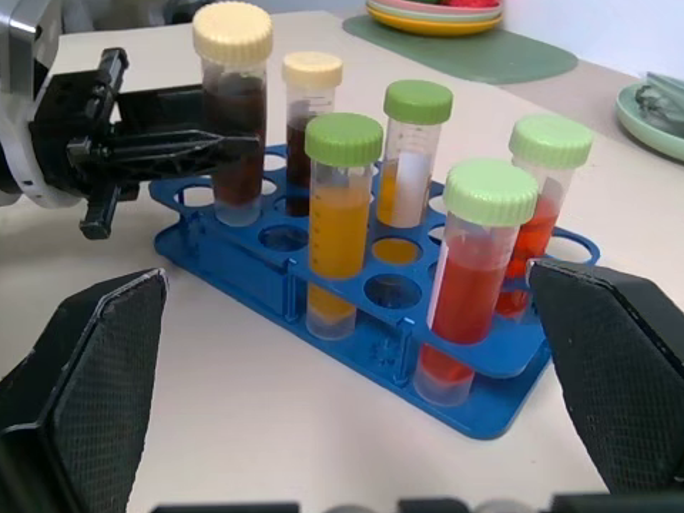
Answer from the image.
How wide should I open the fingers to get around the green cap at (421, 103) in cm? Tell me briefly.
Probably around 3.4 cm.
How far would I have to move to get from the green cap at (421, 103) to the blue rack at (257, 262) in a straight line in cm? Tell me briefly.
Just about 12.4 cm.
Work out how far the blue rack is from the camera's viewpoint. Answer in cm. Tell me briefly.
Depth: 32.5 cm.
